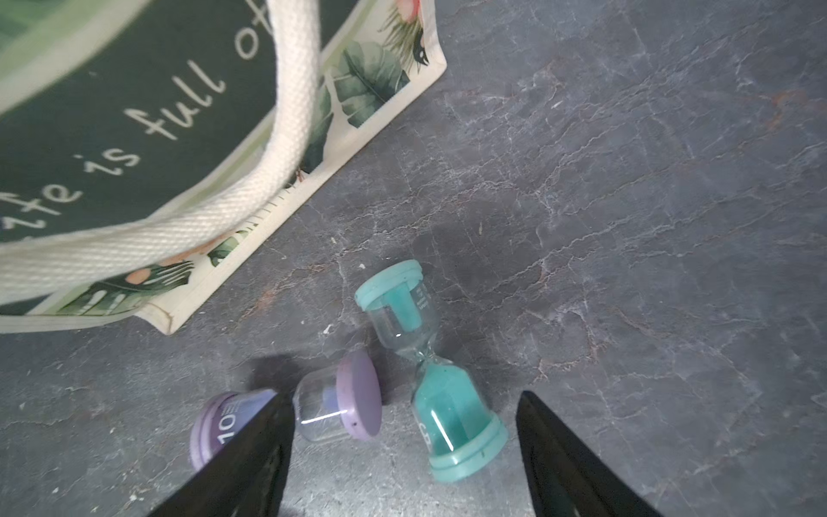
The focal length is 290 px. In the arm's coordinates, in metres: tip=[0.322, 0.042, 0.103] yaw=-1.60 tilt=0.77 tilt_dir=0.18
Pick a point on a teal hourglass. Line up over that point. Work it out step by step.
Teal hourglass: at (441, 402)
Going straight down, the gripper lands at: (430, 390)
Offset right in the picture ≈ 0.006 m
Offset up in the picture ≈ -0.005 m
Picture right, in the arm's axes = (cos(yaw), sin(yaw)) = (cos(-1.60), sin(-1.60)) = (-0.029, -1.000)
Picture up, in the arm's axes = (-sin(yaw), cos(yaw)) = (1.000, -0.029)
Move = offset right × picture right + offset up × picture up = 0.006 × (-0.029, -1.000) + (-0.005) × (1.000, -0.029) = (-0.005, -0.006) m
New position = tip + move = (0.322, 0.042) + (-0.005, -0.006) = (0.317, 0.036) m
Distance to move = √((-0.005)² + (-0.006)²) = 0.008 m
Lined up already (within 0.02 m)? 0.008 < 0.02, so yes
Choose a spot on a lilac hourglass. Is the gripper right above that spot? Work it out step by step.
Lilac hourglass: at (358, 399)
Going straight down, the gripper lands at: (430, 390)
Offset right in the picture ≈ -0.037 m
Offset up in the picture ≈ -0.004 m
Picture right, in the arm's axes = (cos(yaw), sin(yaw)) = (cos(-1.60), sin(-1.60)) = (-0.029, -1.000)
Picture up, in the arm's axes = (-sin(yaw), cos(yaw)) = (1.000, -0.029)
Move = offset right × picture right + offset up × picture up = -0.037 × (-0.029, -1.000) + (-0.004) × (1.000, -0.029) = (-0.003, 0.037) m
New position = tip + move = (0.322, 0.042) + (-0.003, 0.037) = (0.319, 0.079) m
Distance to move = √((-0.003)² + 0.037²) = 0.037 m
Lined up (within 0.02 m)? 0.037 ≥ 0.02, so no
